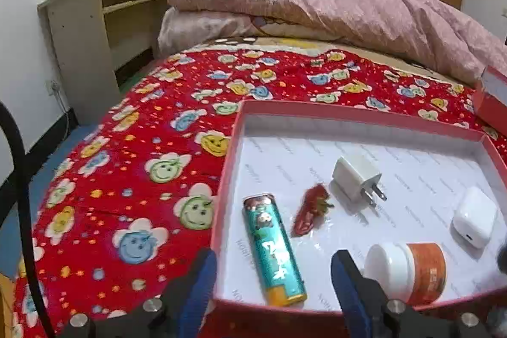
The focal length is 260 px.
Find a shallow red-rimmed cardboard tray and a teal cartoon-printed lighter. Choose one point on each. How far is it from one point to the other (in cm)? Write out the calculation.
Shallow red-rimmed cardboard tray: pixel (397, 143), depth: about 24.5 cm
Teal cartoon-printed lighter: pixel (275, 249), depth: about 16.1 cm
Offset in the image plane: about 15.2 cm
Depth offset = 24.5 - 16.1 = 8.4 cm
Straight-line distance = sqrt(offset in the image plane^2 + depth offset^2) = sqrt(15.2^2 + 8.4^2) = 17.4 cm
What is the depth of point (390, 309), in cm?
7.2
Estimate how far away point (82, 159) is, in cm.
23.2
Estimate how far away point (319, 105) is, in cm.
22.8
